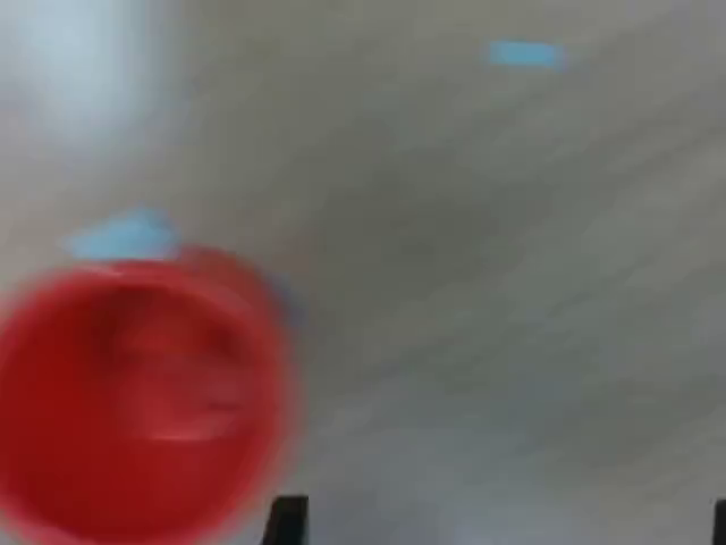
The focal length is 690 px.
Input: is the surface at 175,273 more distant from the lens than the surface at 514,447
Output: nope
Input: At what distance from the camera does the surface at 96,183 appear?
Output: approx. 0.258 metres
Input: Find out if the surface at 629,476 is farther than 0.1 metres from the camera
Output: yep
